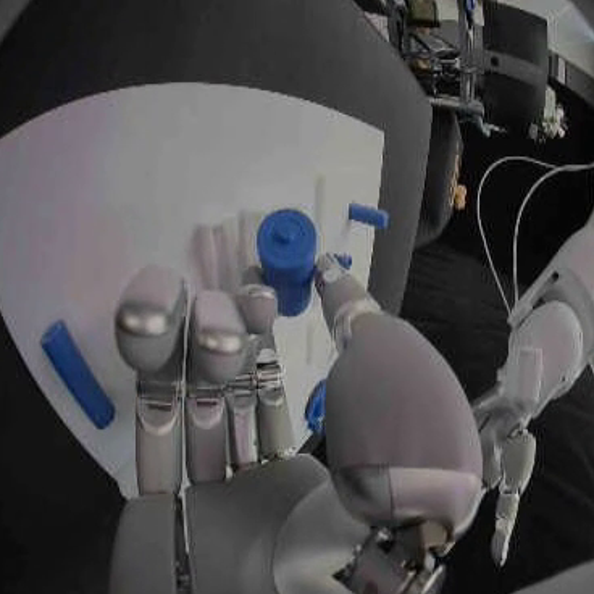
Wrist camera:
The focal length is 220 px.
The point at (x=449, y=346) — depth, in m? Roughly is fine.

1.11

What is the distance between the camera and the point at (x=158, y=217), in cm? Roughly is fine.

10

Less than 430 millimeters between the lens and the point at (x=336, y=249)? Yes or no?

Yes.

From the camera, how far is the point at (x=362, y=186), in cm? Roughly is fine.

25

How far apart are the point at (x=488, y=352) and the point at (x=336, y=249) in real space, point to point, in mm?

1477

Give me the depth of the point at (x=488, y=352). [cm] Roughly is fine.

105

